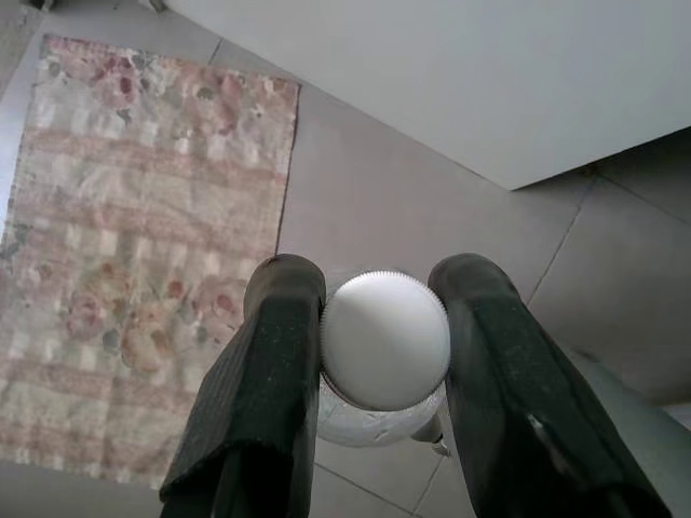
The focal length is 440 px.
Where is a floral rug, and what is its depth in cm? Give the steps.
Position in the image: (139, 217)
Edges: (93, 477), (174, 58)
Size in pixels = sqrt((174 - 93)**2 + (477 - 58)**2) = 427 px
Physical size ~ 61.6 cm
Distance = focal length * physical size / size in pixels = 440 * 61.6 / 427 = 63.5 cm
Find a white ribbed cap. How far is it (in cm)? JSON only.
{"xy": [384, 336], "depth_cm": 8.1}
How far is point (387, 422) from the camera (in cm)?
9.6
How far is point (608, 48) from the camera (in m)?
0.270
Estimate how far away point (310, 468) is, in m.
0.063
